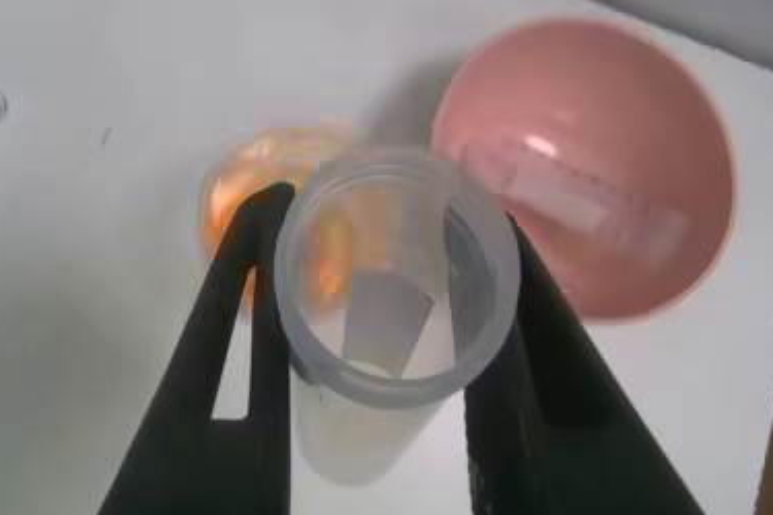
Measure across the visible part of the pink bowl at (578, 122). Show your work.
Real size ≈ 14.7 cm
Edges: (497, 37), (705, 274)
Apparent size = √((705 - 497)² + (274 - 37)²) = 315 px
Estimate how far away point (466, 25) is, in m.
0.395
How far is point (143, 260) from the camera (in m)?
0.355
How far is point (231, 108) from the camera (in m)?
0.373
